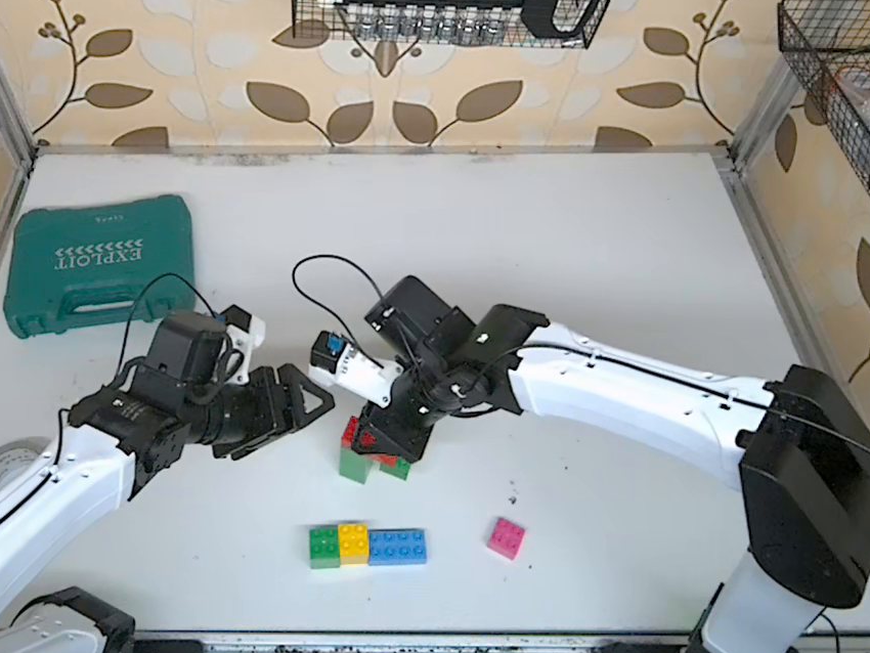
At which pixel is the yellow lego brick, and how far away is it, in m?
(354, 536), 0.816 m
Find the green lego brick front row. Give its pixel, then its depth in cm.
(322, 540), 81.6 cm
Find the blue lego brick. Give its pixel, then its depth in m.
(387, 548), 0.827 m
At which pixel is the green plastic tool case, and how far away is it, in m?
(87, 266), 1.028 m
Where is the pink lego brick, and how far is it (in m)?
(506, 537), 0.830 m
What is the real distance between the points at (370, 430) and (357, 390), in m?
0.042
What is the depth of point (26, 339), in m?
1.007
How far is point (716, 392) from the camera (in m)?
0.499
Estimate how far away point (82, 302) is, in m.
1.019
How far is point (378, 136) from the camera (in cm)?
124.9
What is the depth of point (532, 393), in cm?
59.1
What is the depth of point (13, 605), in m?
0.494
